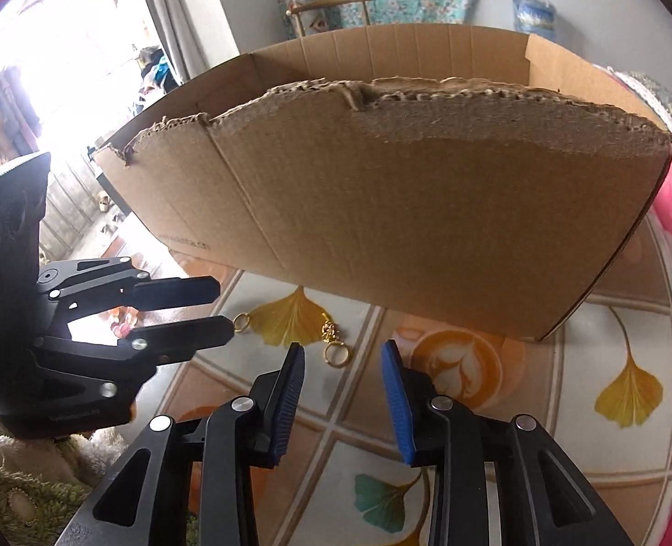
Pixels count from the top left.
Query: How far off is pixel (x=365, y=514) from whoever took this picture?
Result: Depth: 8.3 centimetres.
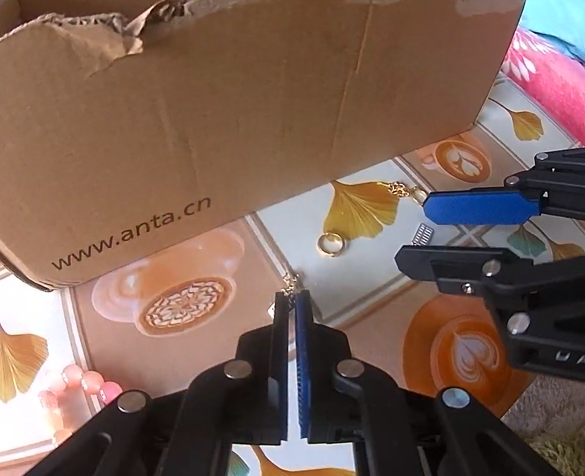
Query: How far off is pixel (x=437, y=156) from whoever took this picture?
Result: Depth: 19.7 centimetres.
